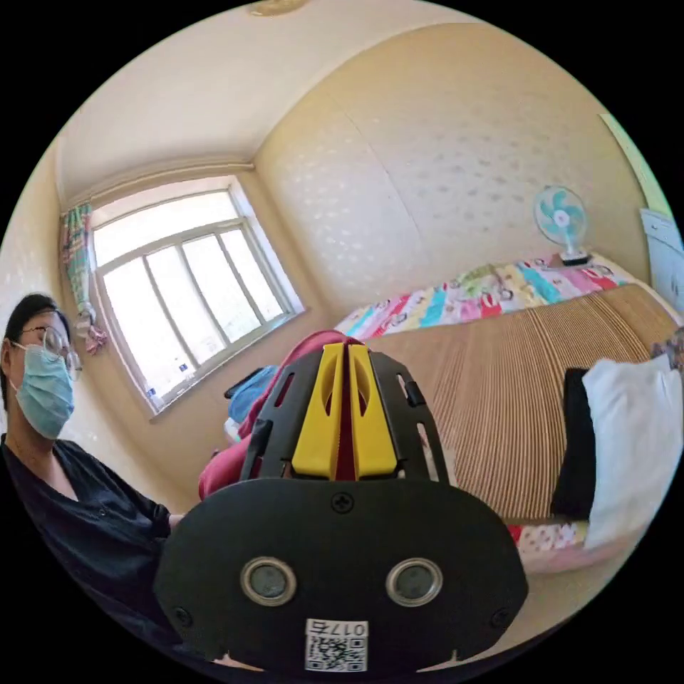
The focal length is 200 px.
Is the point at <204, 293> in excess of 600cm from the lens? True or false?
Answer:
False.
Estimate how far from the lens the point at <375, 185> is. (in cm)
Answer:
186.6cm.
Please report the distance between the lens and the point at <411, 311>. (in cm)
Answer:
185.4cm.
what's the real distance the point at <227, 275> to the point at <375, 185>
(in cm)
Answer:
241.5cm.
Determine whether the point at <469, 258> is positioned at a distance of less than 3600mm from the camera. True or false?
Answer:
True.
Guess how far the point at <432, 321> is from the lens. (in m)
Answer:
1.433m.
